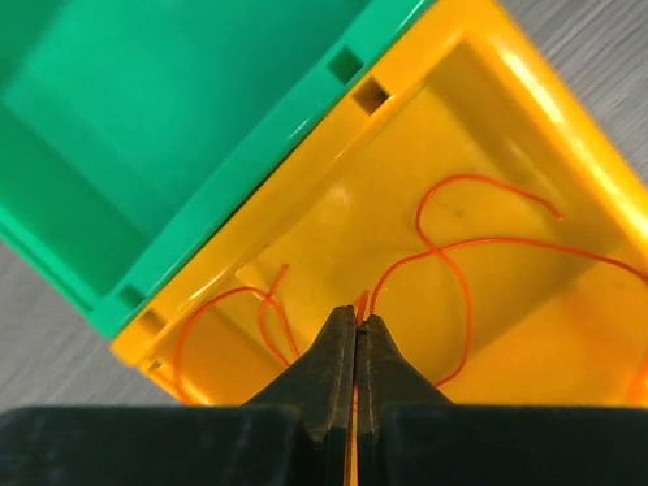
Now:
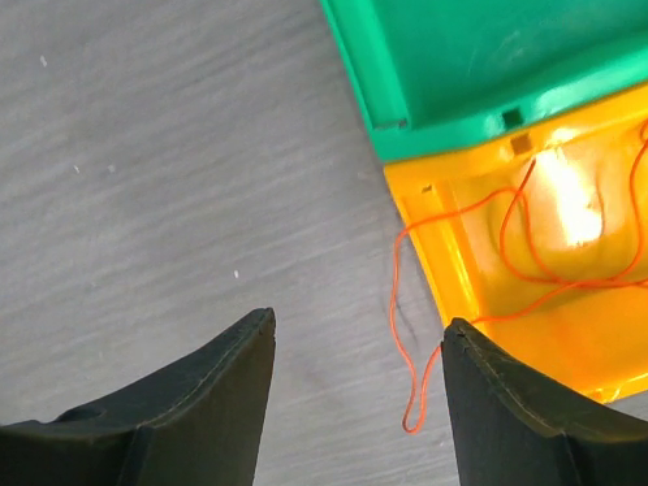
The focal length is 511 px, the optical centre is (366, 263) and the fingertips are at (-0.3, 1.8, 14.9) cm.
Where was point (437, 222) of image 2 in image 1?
[182, 384]
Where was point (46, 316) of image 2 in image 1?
out of view
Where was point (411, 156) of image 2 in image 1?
[122, 326]
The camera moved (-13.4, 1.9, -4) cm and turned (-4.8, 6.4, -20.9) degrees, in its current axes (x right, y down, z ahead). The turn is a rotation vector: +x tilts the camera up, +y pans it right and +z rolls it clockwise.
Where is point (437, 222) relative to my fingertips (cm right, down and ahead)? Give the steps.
In image 1: (182, 384)
Lens distortion: small
Corrected for the turn = (182, 384) rotated by (4.8, -6.4, 20.9) degrees = (93, 259)
Disparity in x = 93 - 437 = -344 px
Pixels from centre = 93 - 366 = -273 px
Depth = (focal length × move right - pixels from centre × move ahead) / disparity = (511 × (-13.4) - (-273) × (-4)) / (-344) = (-6847.4 - 1092) / (-344) = -7939.4 / (-344) = 23.1 cm
Right of the camera = (x - centre x) × depth / focal length = (437 - 366) × 23.1 / 511 = 3.2 cm
Down from the camera = (y - centre y) × depth / focal length = (222 - 263) × 23.1 / 511 = -1.9 cm
From the fingertips = (right, down, depth) - fingertips = (3.2, -1.9, 23.1) - (-0.3, 1.8, 14.9) = (3.5, -3.7, 8.2) cm
Between the fingers? no
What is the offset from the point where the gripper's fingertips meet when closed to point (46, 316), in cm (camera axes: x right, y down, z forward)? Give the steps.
In image 1: out of view, so can't triangulate
Depth ≈ 32.2 cm
Right of the camera ≈ -20.4 cm
Down from the camera ≈ 3.4 cm
From the fingertips = (right, down, depth) - fingertips = (-20.4, 3.4, 32.2) - (-0.3, 1.8, 14.9) = (-20.1, 1.6, 17.3) cm
Between the fingers? no
